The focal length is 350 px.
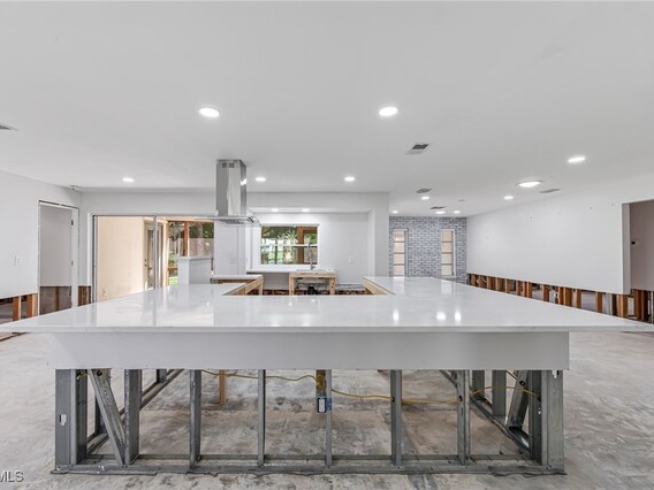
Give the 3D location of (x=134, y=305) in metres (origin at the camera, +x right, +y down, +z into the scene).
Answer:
(-1.38, 0.43, 2.44)

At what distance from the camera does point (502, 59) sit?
2050mm

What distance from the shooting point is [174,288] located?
142 inches

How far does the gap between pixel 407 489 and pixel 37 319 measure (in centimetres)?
223

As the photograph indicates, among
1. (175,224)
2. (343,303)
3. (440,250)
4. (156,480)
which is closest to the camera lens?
(156,480)

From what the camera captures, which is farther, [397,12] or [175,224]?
[175,224]

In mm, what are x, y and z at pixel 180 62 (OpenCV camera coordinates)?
(-862, -1069, 2004)

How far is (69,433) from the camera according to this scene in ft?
6.46

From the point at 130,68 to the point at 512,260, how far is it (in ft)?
30.8

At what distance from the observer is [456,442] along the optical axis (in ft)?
7.89

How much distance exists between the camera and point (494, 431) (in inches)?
101

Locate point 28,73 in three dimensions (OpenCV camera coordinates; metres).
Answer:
(-1.85, -1.07, 2.08)

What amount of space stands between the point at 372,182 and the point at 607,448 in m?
4.26

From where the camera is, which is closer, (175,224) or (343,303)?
(343,303)

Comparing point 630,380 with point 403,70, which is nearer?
point 403,70

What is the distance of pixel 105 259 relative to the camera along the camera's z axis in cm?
718

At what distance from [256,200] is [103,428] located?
469 centimetres

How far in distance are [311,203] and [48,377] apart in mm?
4642

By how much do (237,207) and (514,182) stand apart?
4501mm

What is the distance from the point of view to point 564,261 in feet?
23.9

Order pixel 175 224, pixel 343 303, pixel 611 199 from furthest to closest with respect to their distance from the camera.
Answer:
pixel 175 224 > pixel 611 199 > pixel 343 303

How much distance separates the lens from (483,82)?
2.33 meters

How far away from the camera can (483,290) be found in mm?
3414
